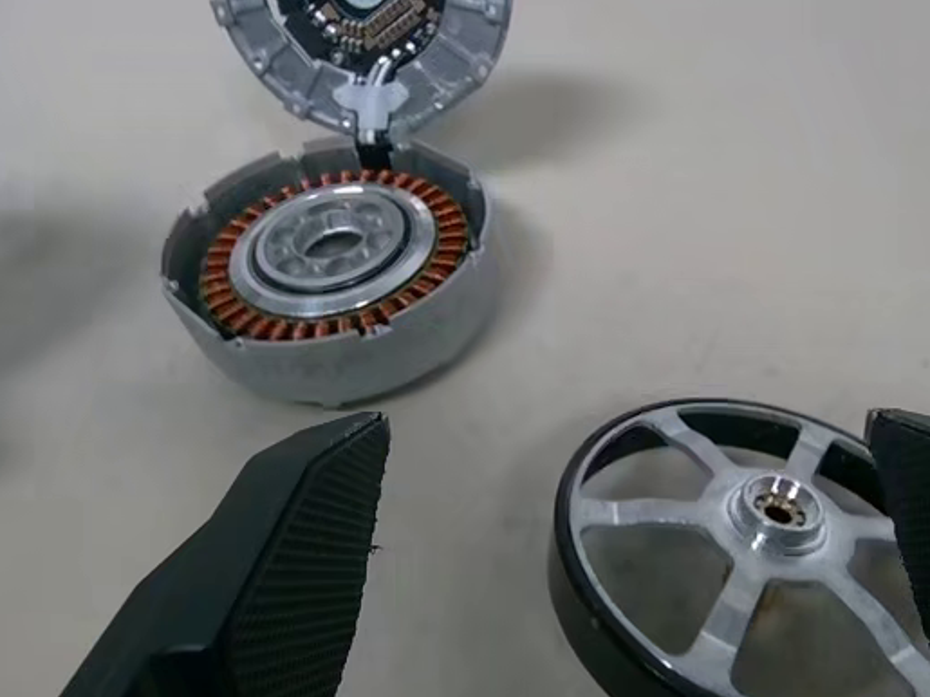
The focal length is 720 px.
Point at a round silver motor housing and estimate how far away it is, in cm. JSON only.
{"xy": [340, 371], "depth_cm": 18.1}
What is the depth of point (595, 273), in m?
0.222
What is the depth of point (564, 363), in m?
0.199
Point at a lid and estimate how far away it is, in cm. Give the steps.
Pixel: (371, 24)
Opposite edges: (228, 31), (506, 31)
Size in pixels = 506 − 228 = 278 px
Physical size ≈ 8.7 cm
Depth = focal length × physical size / size in pixels = 720 × 8.7 / 278 = 22.5 cm
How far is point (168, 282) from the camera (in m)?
0.192
